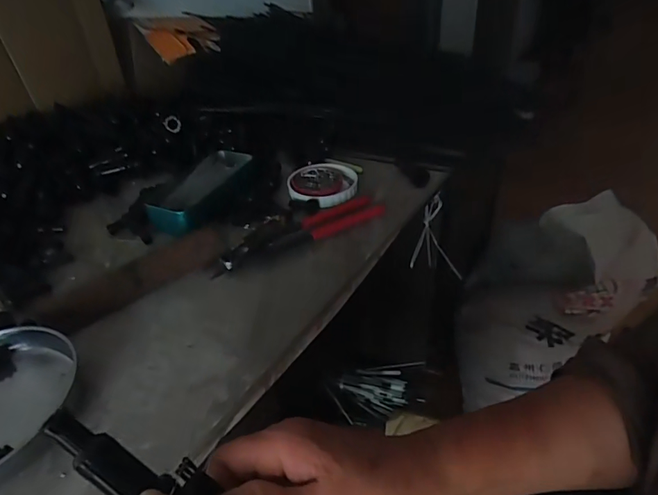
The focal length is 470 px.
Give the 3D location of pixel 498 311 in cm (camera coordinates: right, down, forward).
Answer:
(37.5, 14.2, 103.3)

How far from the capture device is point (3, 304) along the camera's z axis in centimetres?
47.1

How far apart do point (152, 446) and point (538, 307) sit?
0.872 m

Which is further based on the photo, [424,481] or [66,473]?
[66,473]

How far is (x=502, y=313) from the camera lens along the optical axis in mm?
1027

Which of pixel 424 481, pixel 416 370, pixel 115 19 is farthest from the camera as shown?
pixel 416 370

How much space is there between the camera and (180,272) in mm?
488

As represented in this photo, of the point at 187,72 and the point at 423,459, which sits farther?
the point at 187,72

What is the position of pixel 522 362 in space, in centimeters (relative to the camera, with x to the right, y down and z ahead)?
(43.4, 25.8, 104.7)

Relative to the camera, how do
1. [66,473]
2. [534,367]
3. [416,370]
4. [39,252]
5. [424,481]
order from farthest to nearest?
[416,370], [534,367], [39,252], [66,473], [424,481]

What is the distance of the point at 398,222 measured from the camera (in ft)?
1.787

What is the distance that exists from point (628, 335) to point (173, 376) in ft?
1.128

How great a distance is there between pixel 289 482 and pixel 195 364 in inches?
7.30

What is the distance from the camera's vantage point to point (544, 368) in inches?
41.00

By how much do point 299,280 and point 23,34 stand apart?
64.3cm

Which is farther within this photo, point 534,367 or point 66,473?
point 534,367

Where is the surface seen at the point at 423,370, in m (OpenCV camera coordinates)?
(0.246, 0.320, 1.212)

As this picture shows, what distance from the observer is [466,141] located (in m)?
0.964

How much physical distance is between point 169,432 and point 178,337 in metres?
0.097

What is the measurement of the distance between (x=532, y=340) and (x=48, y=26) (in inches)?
42.59

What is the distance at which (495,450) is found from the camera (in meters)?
0.264

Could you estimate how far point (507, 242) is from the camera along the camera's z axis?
3.344ft

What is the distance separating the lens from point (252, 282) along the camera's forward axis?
0.470 metres
